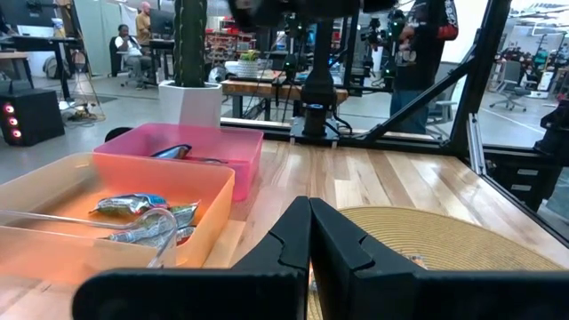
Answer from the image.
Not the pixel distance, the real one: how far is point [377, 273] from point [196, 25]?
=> around 66 centimeters
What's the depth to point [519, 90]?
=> around 371 centimeters
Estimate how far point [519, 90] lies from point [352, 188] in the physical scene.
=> around 443 centimeters
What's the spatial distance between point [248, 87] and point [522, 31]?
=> around 403 centimeters
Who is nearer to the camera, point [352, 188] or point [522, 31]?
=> point [352, 188]
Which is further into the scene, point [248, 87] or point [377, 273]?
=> point [248, 87]
